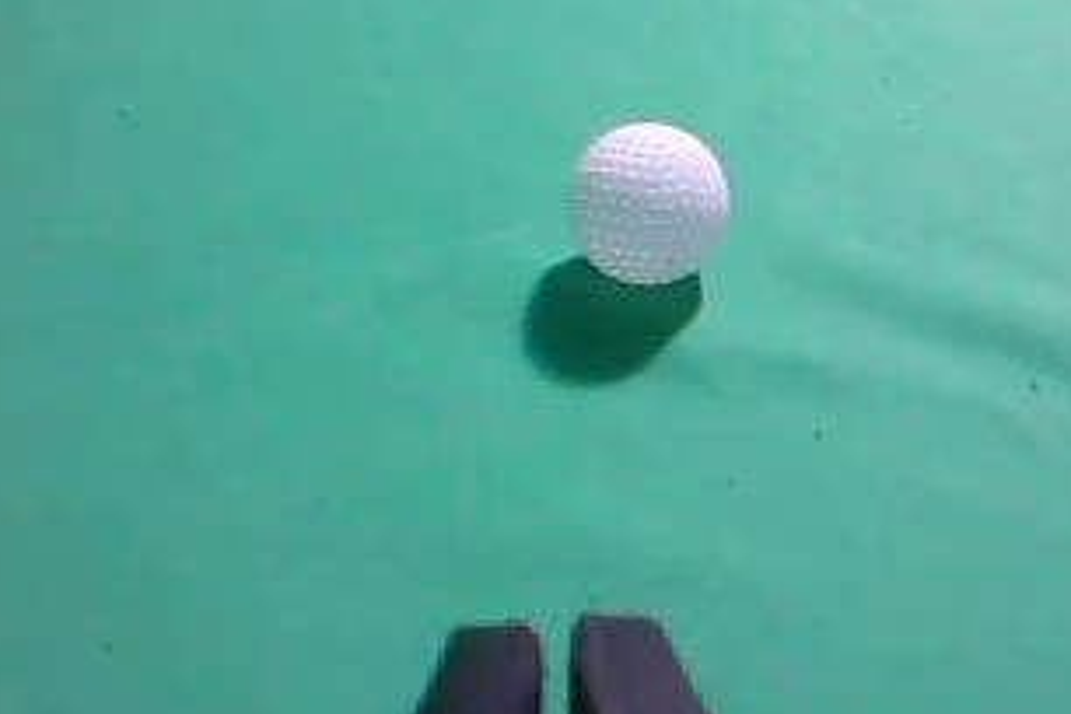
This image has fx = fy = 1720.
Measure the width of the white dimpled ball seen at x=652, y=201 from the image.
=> 3.7 cm
